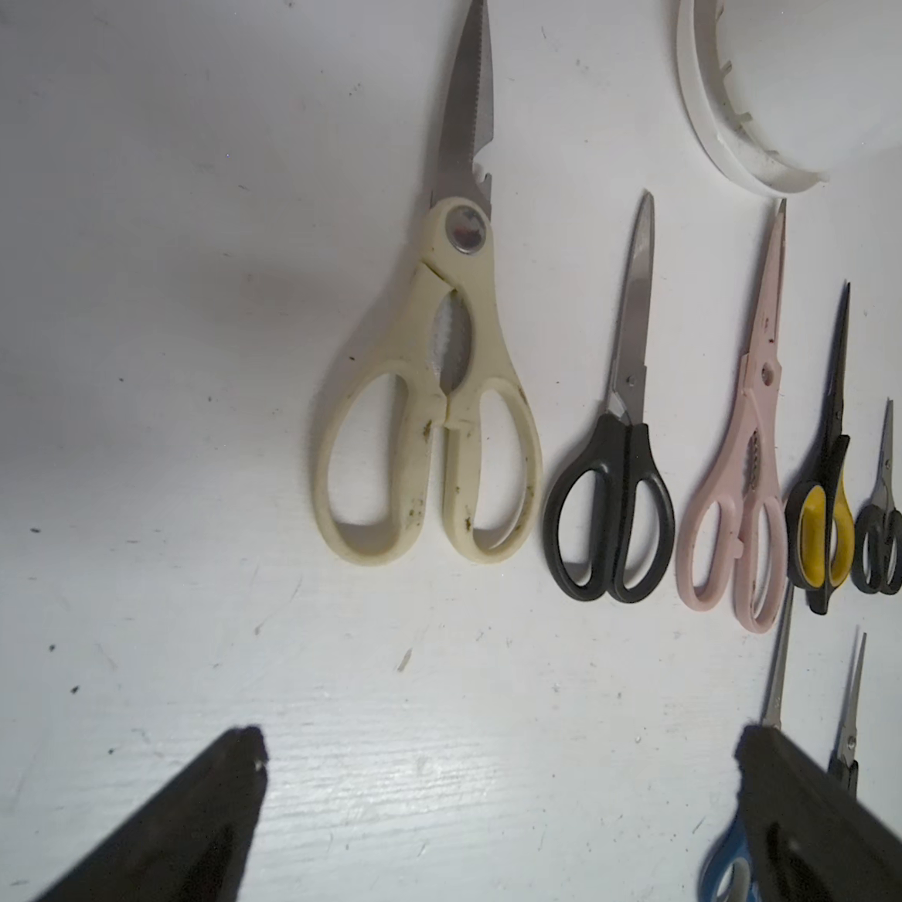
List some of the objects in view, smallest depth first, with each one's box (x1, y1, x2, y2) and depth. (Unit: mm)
cream handled scissors: [312, 0, 542, 565]; 180 mm
black handled scissors: [543, 192, 676, 603]; 220 mm
pink scissors: [676, 200, 788, 633]; 271 mm
black and yellow scissors: [786, 283, 856, 614]; 290 mm
black handled scissors: [828, 633, 866, 798]; 317 mm

